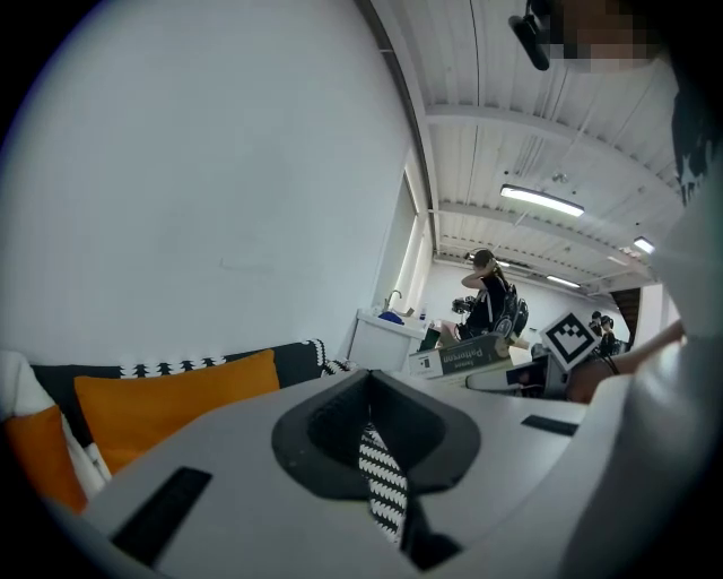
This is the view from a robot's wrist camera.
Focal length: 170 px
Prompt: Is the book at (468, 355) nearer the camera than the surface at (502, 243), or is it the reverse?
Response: the book at (468, 355)

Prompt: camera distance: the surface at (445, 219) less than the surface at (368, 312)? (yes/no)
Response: no

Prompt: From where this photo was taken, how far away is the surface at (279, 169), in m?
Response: 0.47 metres

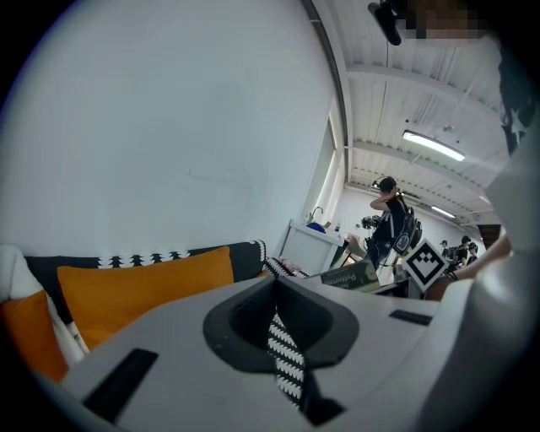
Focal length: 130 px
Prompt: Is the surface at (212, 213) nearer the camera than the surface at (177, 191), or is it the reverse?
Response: the surface at (177, 191)

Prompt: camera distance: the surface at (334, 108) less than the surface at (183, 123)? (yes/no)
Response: no

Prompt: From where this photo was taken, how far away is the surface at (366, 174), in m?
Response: 3.55 metres

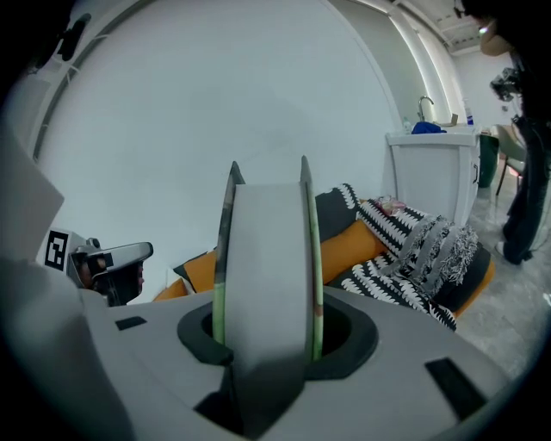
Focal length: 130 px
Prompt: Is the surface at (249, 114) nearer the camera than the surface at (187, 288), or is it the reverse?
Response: the surface at (249, 114)

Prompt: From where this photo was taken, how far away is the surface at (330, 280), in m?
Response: 0.47 metres

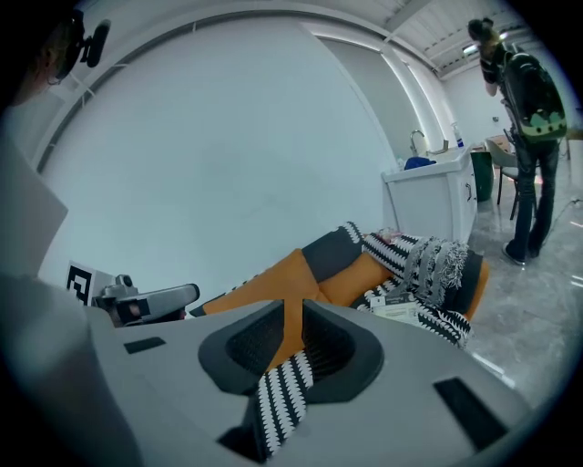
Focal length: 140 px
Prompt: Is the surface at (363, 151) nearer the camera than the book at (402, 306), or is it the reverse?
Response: the book at (402, 306)

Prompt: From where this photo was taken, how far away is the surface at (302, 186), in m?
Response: 0.69 metres

